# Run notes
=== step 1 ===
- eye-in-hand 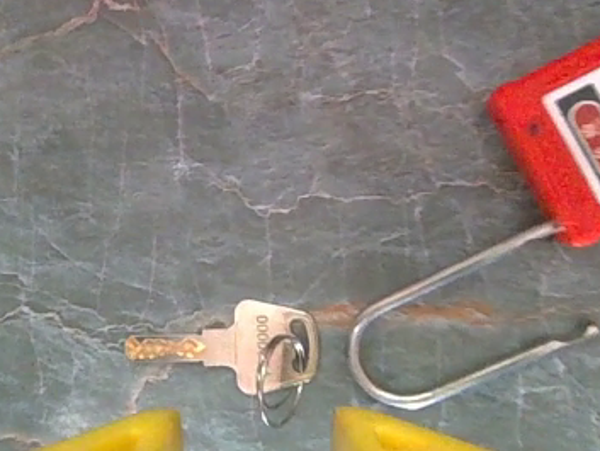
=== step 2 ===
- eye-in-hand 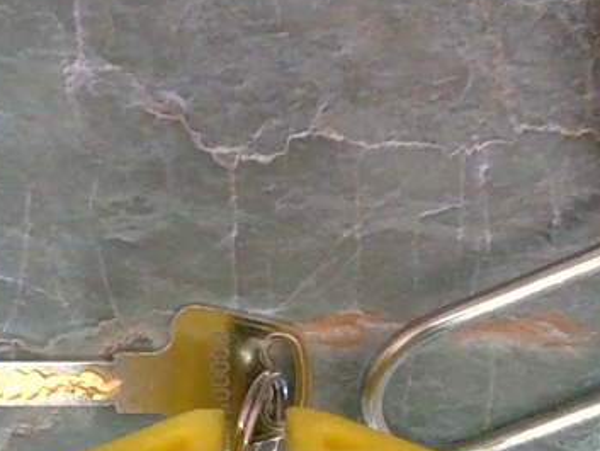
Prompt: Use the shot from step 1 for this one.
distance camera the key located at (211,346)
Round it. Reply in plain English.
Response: 7 inches.

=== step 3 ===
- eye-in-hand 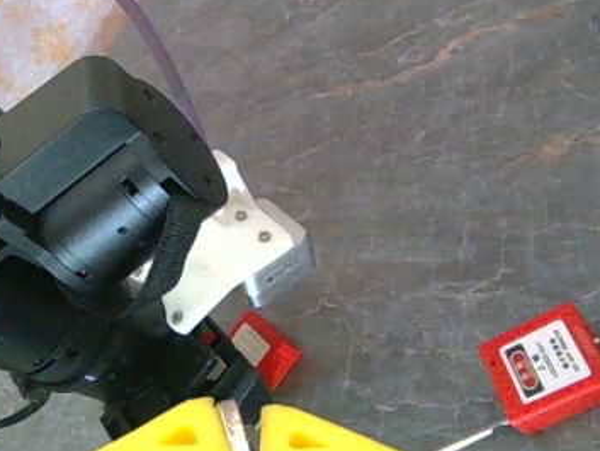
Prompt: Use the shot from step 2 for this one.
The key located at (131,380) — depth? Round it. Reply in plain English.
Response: It's roughly 4 inches from the lens.

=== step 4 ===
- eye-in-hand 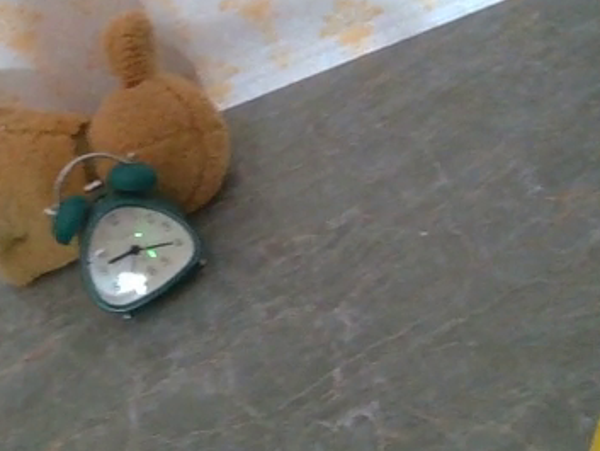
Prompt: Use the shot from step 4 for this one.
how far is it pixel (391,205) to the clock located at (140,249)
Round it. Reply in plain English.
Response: 7 inches or so.

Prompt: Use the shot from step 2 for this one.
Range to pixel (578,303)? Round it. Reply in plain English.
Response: It's 4 inches away.

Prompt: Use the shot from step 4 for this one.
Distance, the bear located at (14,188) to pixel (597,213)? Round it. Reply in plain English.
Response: Around 16 inches.

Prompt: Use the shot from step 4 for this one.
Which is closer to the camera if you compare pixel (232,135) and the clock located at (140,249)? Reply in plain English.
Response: The clock located at (140,249).

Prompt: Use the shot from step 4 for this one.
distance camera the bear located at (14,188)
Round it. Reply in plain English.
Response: Close to 20 inches.

